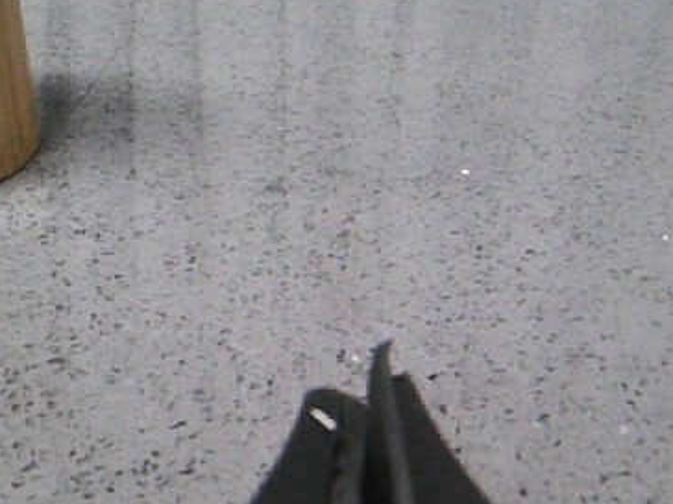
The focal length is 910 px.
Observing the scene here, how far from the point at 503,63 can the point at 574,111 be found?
55mm

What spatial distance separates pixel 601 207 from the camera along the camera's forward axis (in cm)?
29.7

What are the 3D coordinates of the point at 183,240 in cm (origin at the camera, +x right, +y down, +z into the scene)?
(-4.6, -0.3, 27.3)

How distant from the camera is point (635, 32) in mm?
441

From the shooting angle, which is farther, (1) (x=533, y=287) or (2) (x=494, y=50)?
(2) (x=494, y=50)

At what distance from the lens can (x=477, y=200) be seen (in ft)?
0.980

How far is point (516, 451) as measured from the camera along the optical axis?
0.671 feet

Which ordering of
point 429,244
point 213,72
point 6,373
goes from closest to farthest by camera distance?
point 6,373, point 429,244, point 213,72

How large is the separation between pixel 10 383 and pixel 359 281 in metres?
0.095

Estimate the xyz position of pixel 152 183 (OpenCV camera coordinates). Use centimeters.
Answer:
(-6.1, -2.3, 30.2)

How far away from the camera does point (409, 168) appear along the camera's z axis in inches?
12.44

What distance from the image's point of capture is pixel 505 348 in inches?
9.25

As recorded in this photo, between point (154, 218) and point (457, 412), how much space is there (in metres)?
0.119

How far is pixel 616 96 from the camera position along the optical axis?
37.4 centimetres

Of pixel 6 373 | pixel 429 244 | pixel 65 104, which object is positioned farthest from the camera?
pixel 65 104

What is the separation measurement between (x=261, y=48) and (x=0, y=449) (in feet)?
0.825

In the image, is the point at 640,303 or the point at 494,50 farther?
the point at 494,50

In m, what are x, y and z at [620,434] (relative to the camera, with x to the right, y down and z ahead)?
(0.065, 0.042, 0.210)

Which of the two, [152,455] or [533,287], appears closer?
[152,455]

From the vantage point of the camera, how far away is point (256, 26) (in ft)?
1.422

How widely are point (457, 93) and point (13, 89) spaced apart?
17.4cm

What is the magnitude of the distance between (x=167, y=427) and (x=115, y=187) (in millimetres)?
114

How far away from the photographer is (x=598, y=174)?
31.6 centimetres
